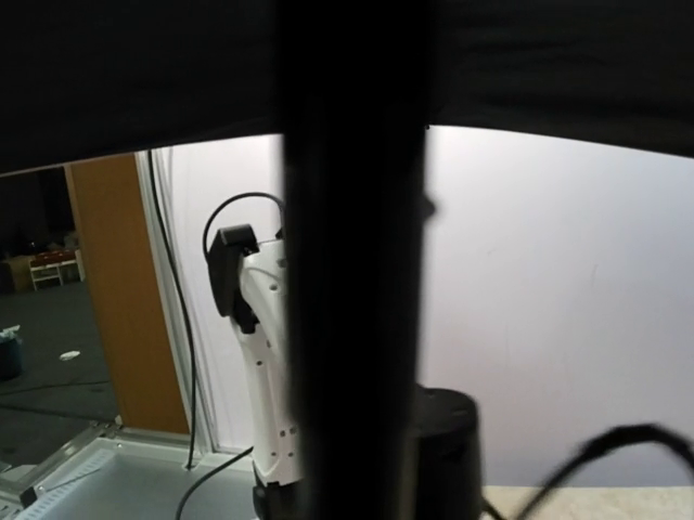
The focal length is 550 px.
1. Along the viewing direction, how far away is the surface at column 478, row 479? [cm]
Roughly 25.4 centimetres.
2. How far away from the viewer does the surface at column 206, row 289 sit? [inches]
Around 33.4 inches.
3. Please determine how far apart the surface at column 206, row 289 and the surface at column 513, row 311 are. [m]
They're about 0.458 metres apart.
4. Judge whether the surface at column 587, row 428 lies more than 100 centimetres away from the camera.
no
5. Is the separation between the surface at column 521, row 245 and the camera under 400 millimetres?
no
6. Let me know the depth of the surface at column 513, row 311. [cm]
The depth is 71.3 centimetres.
